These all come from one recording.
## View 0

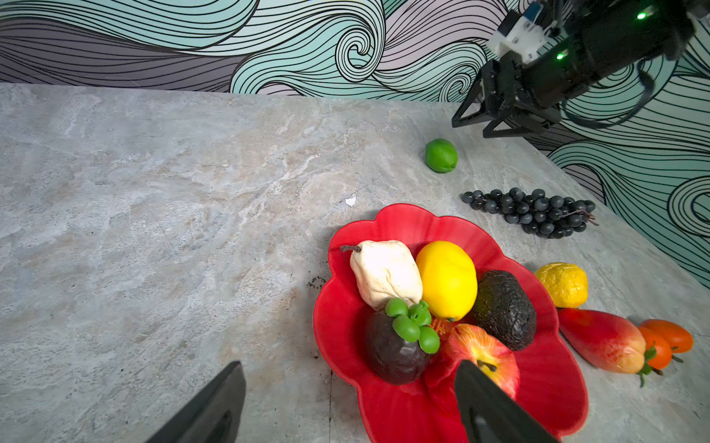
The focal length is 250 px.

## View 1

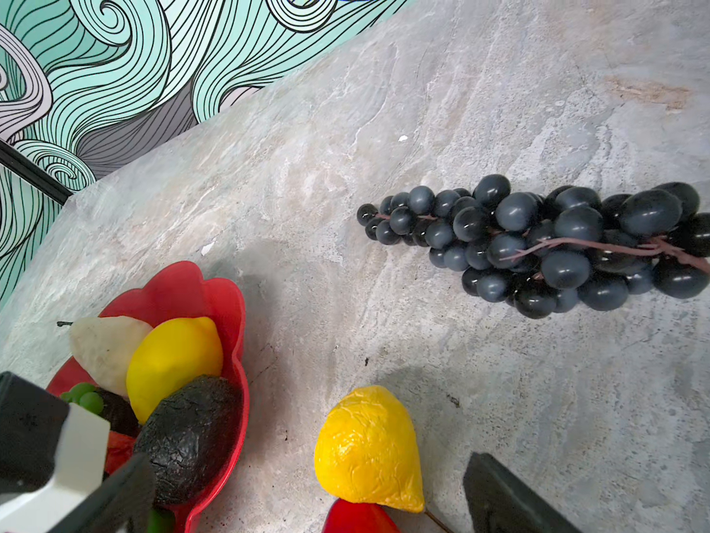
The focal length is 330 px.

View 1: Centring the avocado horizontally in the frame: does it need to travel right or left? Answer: right
